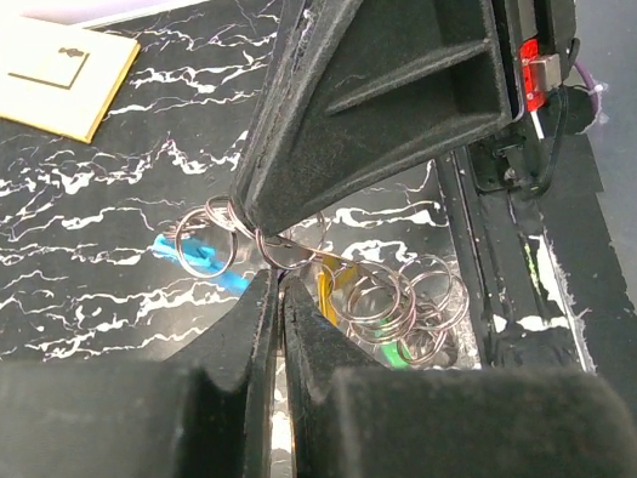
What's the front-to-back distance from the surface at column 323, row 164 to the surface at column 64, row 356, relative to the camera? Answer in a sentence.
The depth gap between the surface at column 323, row 164 and the farther surface at column 64, row 356 is 35.4 cm.
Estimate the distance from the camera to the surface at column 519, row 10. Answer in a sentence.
In this image, the depth of the surface at column 519, row 10 is roughly 13.0 cm.
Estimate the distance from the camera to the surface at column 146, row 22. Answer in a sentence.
The surface at column 146, row 22 is at a depth of 60.9 cm.
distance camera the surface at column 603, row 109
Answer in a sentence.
The photo places the surface at column 603, row 109 at a depth of 49.4 cm.
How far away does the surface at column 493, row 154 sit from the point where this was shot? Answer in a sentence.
Seen from the camera, the surface at column 493, row 154 lies at a depth of 48.5 cm.
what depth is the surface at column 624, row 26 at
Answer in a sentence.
The z-distance from the camera to the surface at column 624, row 26 is 52.1 cm.
